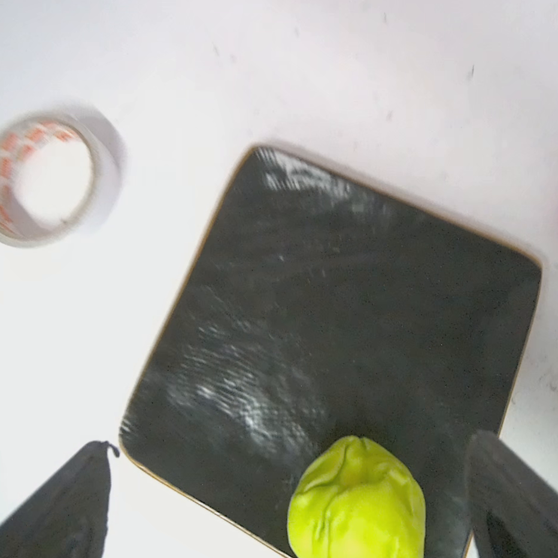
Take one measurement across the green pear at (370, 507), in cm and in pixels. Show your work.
Real size ≈ 6.3 cm
Edge pixels: (289, 507), (425, 507)
Size in pixels = 425 − 289 = 136 px
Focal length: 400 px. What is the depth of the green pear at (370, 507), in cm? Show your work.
Depth = focal length × real size ÷ size in pixels = 400 × 6.3 ÷ 136 = 18.5 cm
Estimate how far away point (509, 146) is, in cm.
27.3
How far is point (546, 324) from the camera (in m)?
0.248
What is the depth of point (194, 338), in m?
0.251
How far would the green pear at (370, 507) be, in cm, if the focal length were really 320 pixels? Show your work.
Depth = focal length × real size ÷ size in pixels = 320 × 6.3 ÷ 136 = 14.8 cm
